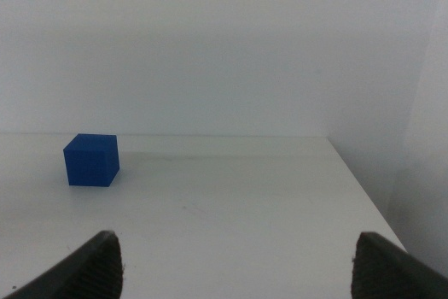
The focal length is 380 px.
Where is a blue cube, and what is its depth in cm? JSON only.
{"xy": [92, 160], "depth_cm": 48.1}
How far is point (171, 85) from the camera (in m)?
0.627
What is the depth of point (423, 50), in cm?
60.9
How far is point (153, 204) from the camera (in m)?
0.463
